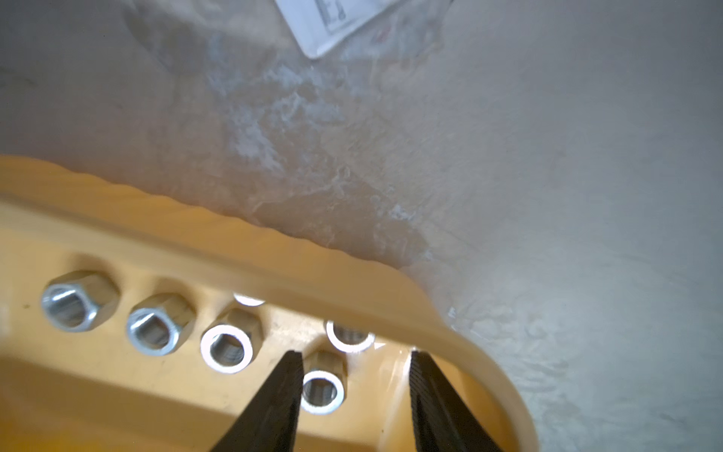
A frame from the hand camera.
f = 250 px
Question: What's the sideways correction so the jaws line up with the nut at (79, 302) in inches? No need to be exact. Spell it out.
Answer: Five inches left.

